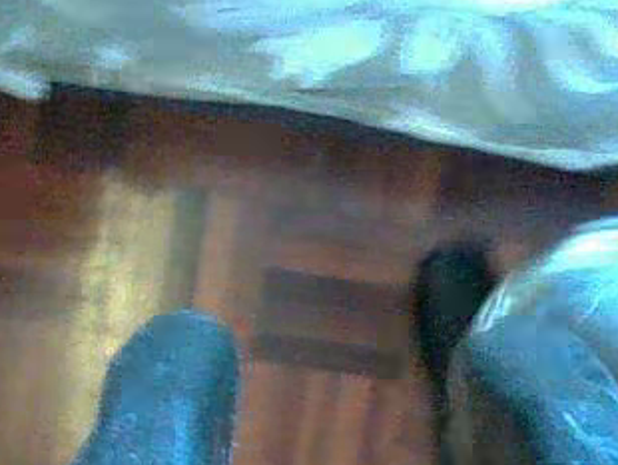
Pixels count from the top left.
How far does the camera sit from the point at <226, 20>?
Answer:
37.1 centimetres.
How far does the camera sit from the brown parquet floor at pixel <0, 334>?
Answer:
66.7 centimetres.
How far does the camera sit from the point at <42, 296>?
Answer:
66.3 centimetres.
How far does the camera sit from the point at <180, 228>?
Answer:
65.5 centimetres.
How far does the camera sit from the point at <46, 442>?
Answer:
66.5 centimetres.
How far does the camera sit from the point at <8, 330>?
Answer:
66.6 centimetres.
